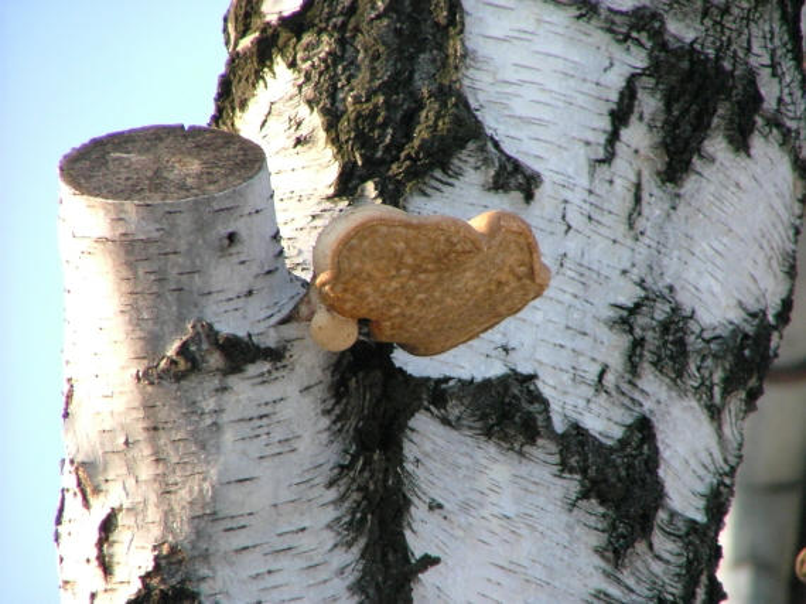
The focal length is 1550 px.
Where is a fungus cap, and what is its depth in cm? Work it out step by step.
Location: (427, 273)
Endpoints: (314, 270), (549, 276)
Size in pixels = √((549 − 314)² + (276 − 270)²) = 235 px
Real size ≈ 15.0 cm
Distance from the camera = focal length × real size ÷ size in pixels = 1550 × 15.0 ÷ 235 = 98.9 cm
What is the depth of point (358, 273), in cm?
97.6
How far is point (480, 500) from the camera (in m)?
1.119
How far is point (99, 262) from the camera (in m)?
0.984
